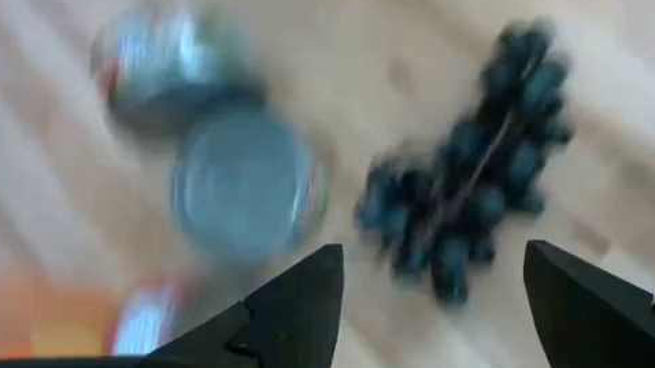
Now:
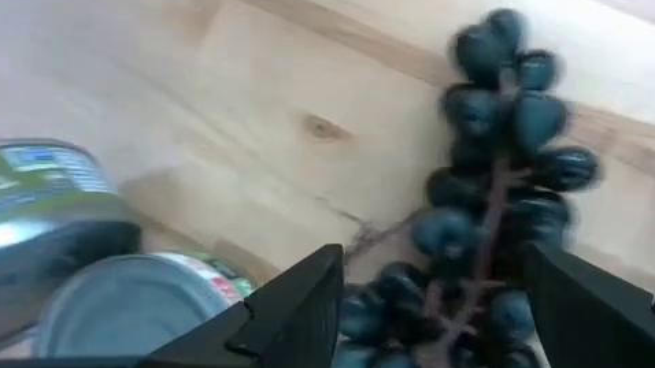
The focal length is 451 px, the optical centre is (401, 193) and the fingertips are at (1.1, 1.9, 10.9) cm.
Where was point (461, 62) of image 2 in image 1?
[503, 47]
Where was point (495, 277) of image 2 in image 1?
[484, 179]
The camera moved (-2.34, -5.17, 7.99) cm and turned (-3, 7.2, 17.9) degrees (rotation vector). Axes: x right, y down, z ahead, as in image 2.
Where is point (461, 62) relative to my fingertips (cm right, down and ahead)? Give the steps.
In image 1: (503, 47)
Lens distortion: small
Without the rotation = (503, 47) rotated by (3, -7.2, -17.9) degrees = (394, 7)
Disparity in x = 394 − 461 = -67 px
Pixels from centre = 394 − 401 = -7 px
Depth = (focal length × move right − pixels from centre × move ahead) / disparity = (451 × (-2.34) − (-7) × 7.99) / (-67) = (-1055.34 − (-55.93)) / (-67) = -999.41 / (-67) = 14.9 cm
Right of the camera = (x − centre x) × depth / focal length = (461 − 401) × 14.9 / 451 = 2.0 cm
Down from the camera = (y − centre y) × depth / focal length = (62 − 193) × 14.9 / 451 = -4.3 cm
From the fingertips = (right, down, depth) − fingertips = (2.0, -4.3, 14.9) − (1.1, 1.9, 10.9) = (0.9, -6.2, 4.0) cm
Between the fingers? no
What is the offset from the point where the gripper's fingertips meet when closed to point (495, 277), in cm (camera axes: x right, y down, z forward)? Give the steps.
In image 1: (484, 179)
Lens distortion: small
Without the rotation = (484, 179) rotated by (3, -7.2, -17.9) degrees = (416, 140)
Disparity in y = 140 − 277 = -137 px
Pixels from centre = 140 − 193 = -53 px
Depth = (focal length × move down − pixels from centre × move ahead) / disparity = (451 × (-5.17) − (-53) × 7.99) / (-137) = (-2331.67 − (-423.47)) / (-137) = -1908.2 / (-137) = 13.9 cm
Right of the camera = (x − centre x) × depth / focal length = (495 − 401) × 13.9 / 451 = 2.9 cm
Down from the camera = (y − centre y) × depth / focal length = (277 − 193) × 13.9 / 451 = 2.6 cm
From the fingertips = (right, down, depth) − fingertips = (2.9, 2.6, 13.9) − (1.1, 1.9, 10.9) = (1.8, 0.7, 3.0) cm
Between the fingers? no
